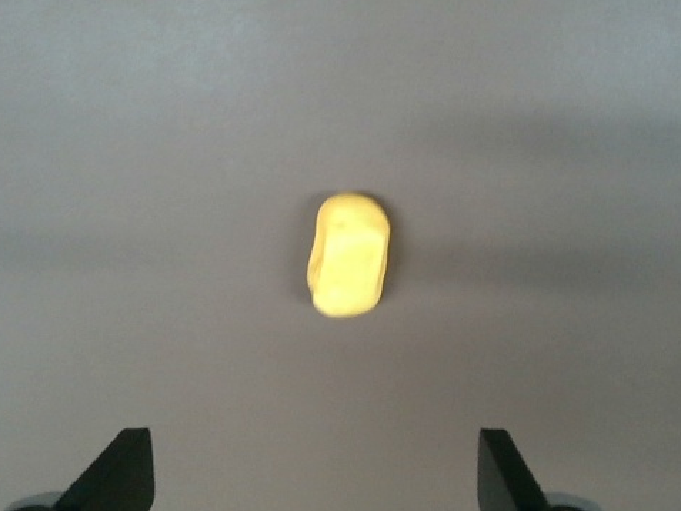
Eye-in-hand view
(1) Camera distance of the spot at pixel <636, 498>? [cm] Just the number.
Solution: 47.6
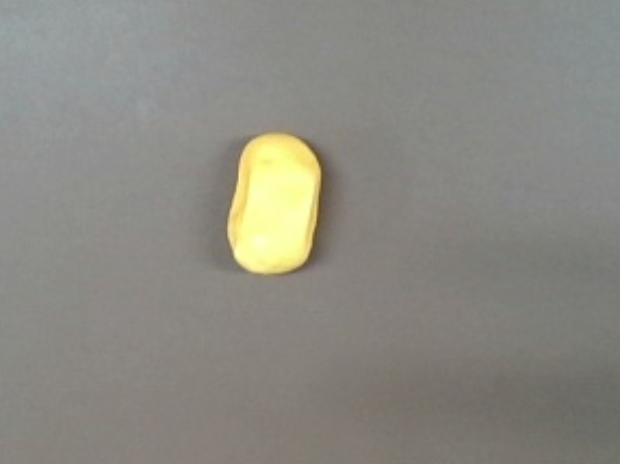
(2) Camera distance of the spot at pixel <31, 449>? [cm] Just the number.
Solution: 60.3
